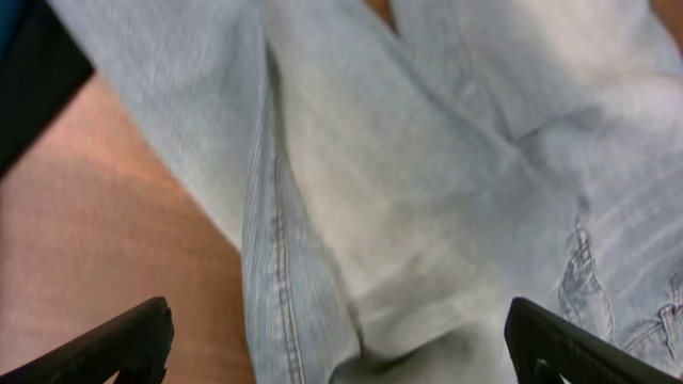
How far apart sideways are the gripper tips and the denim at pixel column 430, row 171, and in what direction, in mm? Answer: About 59 millimetres right.
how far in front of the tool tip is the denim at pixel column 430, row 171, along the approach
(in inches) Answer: Approximately 5.6 inches.
